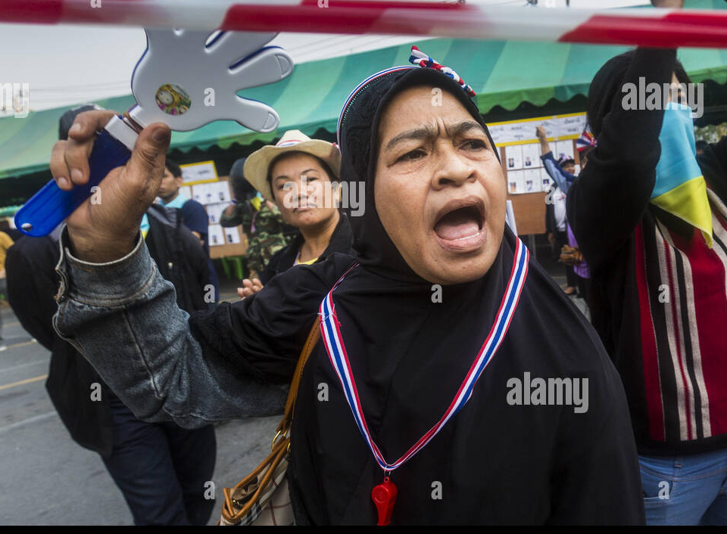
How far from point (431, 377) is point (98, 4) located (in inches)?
32.9

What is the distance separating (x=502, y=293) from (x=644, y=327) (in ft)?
2.38

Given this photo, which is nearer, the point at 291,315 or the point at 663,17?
the point at 663,17

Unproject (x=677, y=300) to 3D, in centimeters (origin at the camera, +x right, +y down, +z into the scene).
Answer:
(86, 9, 154)

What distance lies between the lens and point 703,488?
158 cm

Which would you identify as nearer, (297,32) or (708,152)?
(297,32)

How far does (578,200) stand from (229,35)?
1069 millimetres

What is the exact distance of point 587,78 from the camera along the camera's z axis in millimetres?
7378

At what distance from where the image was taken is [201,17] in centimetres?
79

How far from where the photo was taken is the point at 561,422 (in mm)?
989

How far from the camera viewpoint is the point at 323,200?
2521 millimetres

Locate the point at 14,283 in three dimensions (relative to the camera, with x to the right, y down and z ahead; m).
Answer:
(-1.50, 0.07, 2.18)

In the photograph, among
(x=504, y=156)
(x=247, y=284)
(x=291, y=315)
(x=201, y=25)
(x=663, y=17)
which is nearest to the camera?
(x=201, y=25)

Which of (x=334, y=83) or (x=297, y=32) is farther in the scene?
(x=334, y=83)

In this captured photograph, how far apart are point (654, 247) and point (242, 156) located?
867 cm

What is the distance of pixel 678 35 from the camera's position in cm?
98

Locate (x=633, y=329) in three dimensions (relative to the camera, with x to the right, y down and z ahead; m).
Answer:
(0.75, 0.17, 1.56)

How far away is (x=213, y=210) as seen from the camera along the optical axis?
995 centimetres

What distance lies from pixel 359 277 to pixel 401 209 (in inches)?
8.8

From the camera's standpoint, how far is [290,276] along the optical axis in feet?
4.36

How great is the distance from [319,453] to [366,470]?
0.35ft

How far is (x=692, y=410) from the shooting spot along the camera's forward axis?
5.00 ft

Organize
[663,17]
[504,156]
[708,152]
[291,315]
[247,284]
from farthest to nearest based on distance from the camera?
[504,156] > [247,284] > [708,152] > [291,315] > [663,17]
